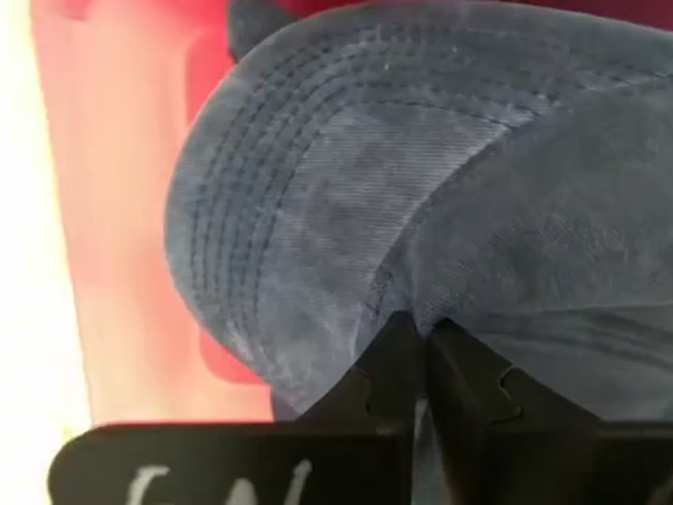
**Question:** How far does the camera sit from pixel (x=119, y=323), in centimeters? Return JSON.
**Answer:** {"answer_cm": 25.5}

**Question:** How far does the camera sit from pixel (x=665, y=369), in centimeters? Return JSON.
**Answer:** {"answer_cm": 10.4}

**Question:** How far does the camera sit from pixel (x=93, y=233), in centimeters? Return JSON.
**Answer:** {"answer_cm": 24.2}

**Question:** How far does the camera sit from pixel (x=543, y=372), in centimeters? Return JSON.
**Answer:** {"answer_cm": 10.4}

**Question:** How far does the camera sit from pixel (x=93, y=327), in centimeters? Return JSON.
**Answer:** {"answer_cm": 25.8}

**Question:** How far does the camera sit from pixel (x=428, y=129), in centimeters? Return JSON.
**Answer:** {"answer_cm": 10.1}

